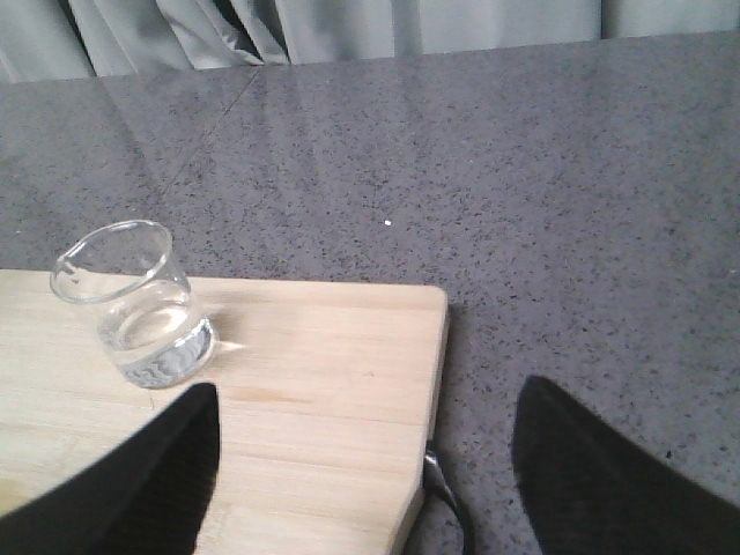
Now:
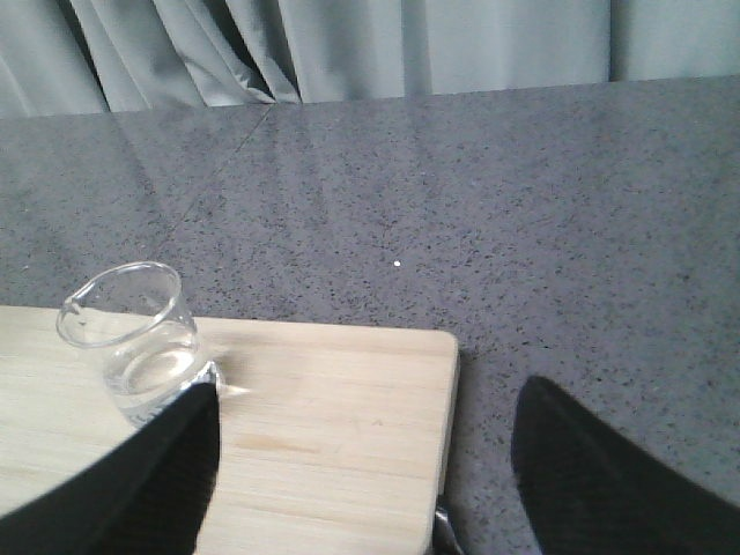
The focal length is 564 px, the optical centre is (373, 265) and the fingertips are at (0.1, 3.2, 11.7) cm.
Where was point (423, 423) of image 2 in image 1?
[413, 373]
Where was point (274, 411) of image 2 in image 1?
[268, 364]
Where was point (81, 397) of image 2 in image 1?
[77, 353]
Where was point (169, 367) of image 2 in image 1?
[163, 324]
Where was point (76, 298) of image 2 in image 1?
[69, 257]
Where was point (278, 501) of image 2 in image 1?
[272, 448]
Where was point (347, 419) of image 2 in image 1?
[339, 370]
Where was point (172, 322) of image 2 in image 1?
[166, 281]
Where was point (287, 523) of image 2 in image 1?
[282, 468]
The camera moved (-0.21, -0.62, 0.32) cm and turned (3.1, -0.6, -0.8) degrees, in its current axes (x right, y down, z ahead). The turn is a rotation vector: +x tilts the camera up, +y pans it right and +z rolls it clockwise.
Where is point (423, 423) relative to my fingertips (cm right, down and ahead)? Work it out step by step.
Match in image 1: (413, 373)
Lens distortion: small
Corrected for the turn = (413, 373) rotated by (-3.1, 0.6, 0.8) degrees = (418, 406)
Shift in y = 406 - 423 = -17 px
Pixels from centre = 406 - 265 = 141 px
Depth = (focal length × move down - pixels from centre × move ahead) / shift = (564 × (-0.62) - 141 × 0.32) / (-17) = (-349.68 - 45.12) / (-17) = -394.8 / (-17) = 23.2 cm
Right of the camera = (x - centre x) × depth / focal length = (423 - 373) × 23.2 / 564 = 2.1 cm
Down from the camera = (y - centre y) × depth / focal length = (423 - 265) × 23.2 / 564 = 6.5 cm
From the fingertips = (right, down, depth) - fingertips = (2.1, 6.5, 23.2) - (0.1, 3.2, 11.7) = (2.0, 3.3, 11.5) cm
Between the fingers? no
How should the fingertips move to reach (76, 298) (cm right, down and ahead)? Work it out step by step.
Match in image 1: (69, 257)
Lens distortion: small
Corrected for the turn = (69, 257) rotated by (-3.1, 0.6, 0.8) degrees = (76, 283)
Shift in y = 283 - 298 = -15 px
Pixels from centre = 283 - 265 = 18 px
Depth = (focal length × move down - pixels from centre × move ahead) / shift = (564 × (-0.62) - 18 × 0.32) / (-15) = (-349.68 - 5.76) / (-15) = -355.44 / (-15) = 23.7 cm
Right of the camera ≈ -12.3 cm
Down from the camera ≈ 1.4 cm
From the fingertips = (right, down, depth) - fingertips = (-12.3, 1.4, 23.7) - (0.1, 3.2, 11.7) = (-12.4, -1.8, 12.0) cm
Between the fingers? no
